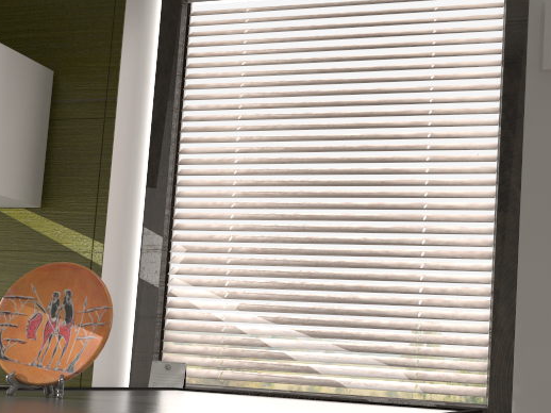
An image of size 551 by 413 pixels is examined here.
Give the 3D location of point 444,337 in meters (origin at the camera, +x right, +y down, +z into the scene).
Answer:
(0.48, 0.37, 2.64)

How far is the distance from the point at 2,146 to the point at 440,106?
39.1 ft

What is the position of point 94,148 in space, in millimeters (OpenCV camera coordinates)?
(-551, -174, 2946)

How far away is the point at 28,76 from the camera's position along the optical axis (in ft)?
9.56

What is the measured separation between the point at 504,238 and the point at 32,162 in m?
1.43

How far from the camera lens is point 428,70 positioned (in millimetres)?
14158

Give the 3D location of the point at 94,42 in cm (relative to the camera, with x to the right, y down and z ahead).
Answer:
(-56, -51, 302)

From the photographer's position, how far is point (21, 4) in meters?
3.15

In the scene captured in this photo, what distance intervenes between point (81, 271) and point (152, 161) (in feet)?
5.56

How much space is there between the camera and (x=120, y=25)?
9.81 feet

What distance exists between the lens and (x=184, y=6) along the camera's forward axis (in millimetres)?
3115

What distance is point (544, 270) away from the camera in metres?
2.26

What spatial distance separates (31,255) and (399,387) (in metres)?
1.20

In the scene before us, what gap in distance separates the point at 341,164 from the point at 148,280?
10370mm

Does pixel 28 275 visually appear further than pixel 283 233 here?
No

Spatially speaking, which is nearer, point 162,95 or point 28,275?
point 28,275

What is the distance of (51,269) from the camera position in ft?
4.55

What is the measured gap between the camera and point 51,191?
2.98 meters

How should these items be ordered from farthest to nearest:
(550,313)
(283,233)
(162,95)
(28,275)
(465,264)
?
(283,233) > (162,95) > (465,264) > (550,313) > (28,275)

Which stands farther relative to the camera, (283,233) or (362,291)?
(283,233)

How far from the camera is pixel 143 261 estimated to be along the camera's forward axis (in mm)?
2994

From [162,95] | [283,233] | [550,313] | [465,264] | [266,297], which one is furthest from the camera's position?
[283,233]

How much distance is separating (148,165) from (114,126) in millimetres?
183
